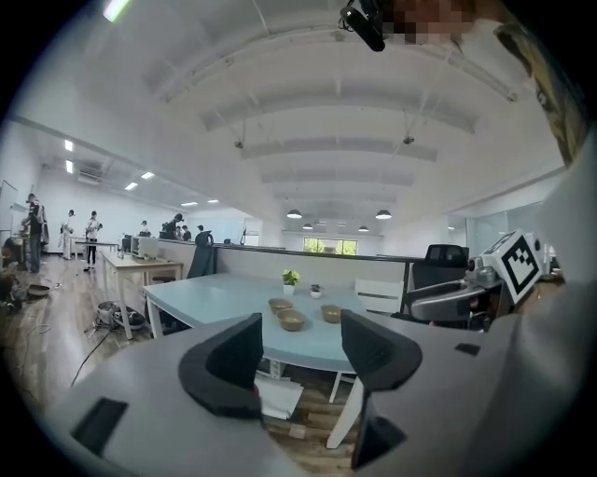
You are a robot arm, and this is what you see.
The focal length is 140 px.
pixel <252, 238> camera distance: 547 centimeters
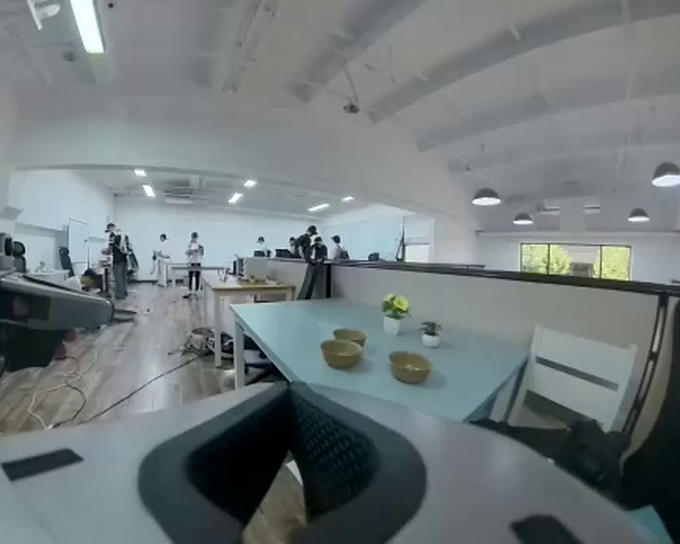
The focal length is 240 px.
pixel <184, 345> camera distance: 220 centimeters
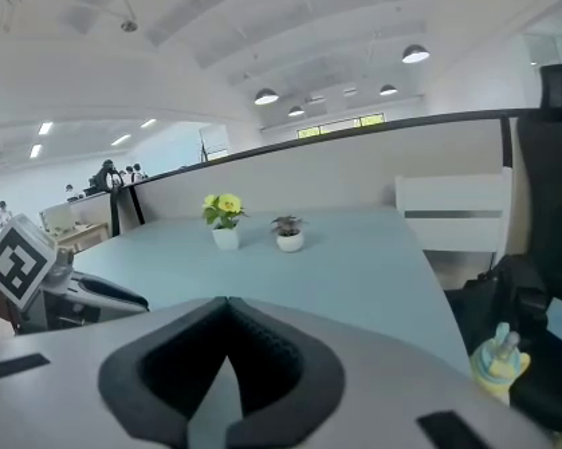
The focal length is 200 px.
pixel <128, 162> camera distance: 431 centimeters
